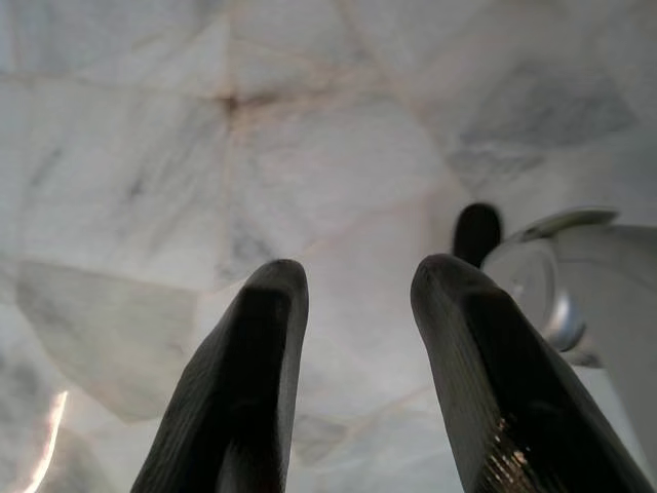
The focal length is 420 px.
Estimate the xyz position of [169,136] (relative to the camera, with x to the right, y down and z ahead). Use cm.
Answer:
(-27.5, -18.8, 70.9)

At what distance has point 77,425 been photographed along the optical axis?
0.822 meters

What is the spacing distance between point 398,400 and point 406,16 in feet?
1.966

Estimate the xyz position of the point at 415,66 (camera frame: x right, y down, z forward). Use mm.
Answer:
(128, -274, 632)

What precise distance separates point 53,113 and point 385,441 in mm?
862

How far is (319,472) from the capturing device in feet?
2.334

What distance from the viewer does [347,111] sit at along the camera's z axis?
649 mm

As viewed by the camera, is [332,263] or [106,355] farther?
[106,355]

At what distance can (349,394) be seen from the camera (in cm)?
68.9

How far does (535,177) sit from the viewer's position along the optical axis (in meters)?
0.625

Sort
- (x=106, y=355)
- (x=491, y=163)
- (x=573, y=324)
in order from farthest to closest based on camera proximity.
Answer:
(x=106, y=355) → (x=491, y=163) → (x=573, y=324)

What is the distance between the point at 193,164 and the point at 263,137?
0.130 metres

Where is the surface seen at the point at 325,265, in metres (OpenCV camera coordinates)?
(-0.009, 0.030, 0.675)

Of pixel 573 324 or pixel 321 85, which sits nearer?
pixel 573 324

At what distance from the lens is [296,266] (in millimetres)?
114

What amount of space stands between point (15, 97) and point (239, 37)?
0.507 m

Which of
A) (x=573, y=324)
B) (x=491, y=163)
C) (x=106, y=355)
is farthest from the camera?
(x=106, y=355)

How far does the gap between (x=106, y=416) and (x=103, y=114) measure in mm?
577

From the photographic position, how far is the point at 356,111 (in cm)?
64.8

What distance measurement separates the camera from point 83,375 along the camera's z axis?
2.660 feet

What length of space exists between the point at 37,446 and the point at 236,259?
59.1 cm

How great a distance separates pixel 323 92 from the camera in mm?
652
